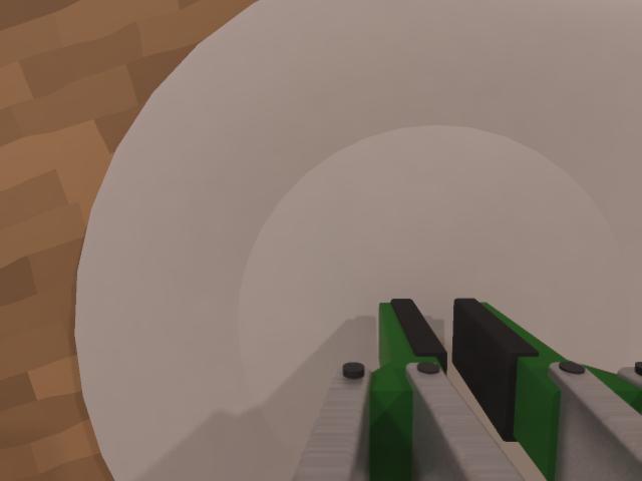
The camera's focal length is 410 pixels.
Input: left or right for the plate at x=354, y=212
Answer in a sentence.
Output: That's left.
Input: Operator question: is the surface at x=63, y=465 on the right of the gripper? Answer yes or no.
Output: No
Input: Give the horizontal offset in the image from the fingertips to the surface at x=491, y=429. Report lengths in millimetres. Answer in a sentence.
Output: That's 27 millimeters to the right.
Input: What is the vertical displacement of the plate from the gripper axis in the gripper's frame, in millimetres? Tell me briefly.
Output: Approximately 38 millimeters up.
